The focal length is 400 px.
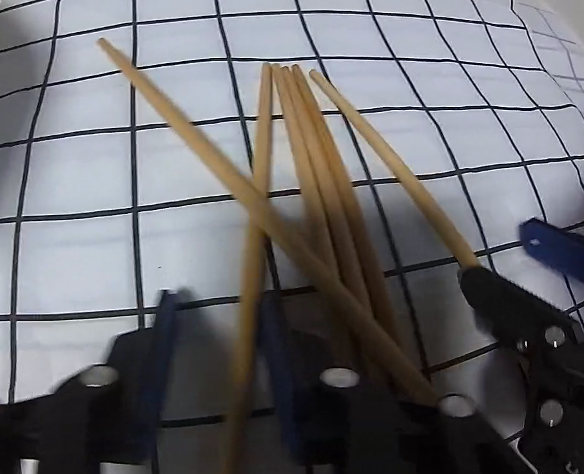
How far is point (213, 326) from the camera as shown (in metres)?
0.126

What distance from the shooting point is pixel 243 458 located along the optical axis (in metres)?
0.109

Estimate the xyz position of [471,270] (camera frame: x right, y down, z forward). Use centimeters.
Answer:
(6.9, 1.4, 14.0)

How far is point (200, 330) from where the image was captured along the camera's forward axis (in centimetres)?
12.5

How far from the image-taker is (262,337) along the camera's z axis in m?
0.117

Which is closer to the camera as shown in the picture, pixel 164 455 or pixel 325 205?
pixel 164 455

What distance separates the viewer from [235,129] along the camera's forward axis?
0.162 metres

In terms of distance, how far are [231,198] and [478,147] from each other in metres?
0.127

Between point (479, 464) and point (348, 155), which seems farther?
point (348, 155)

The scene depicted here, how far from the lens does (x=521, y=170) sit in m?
0.181

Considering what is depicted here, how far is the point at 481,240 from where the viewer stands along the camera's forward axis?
0.160m

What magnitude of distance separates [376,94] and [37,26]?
19.5 cm

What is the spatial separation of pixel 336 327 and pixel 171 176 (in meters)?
0.084

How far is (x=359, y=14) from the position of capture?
8.29 inches

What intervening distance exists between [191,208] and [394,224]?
79mm

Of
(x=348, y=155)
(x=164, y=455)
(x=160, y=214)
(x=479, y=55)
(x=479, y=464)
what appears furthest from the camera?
(x=479, y=55)

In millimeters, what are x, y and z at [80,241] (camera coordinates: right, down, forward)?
(-76, 3, 129)

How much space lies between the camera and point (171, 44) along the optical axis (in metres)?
0.179

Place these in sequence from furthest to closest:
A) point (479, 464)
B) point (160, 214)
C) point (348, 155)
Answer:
point (348, 155) > point (160, 214) > point (479, 464)

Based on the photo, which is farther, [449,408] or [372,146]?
[372,146]

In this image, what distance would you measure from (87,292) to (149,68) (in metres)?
0.113

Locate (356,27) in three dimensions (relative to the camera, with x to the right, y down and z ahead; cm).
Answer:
(4.2, -12.0, 20.7)

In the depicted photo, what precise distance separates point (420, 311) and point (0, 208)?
168 millimetres
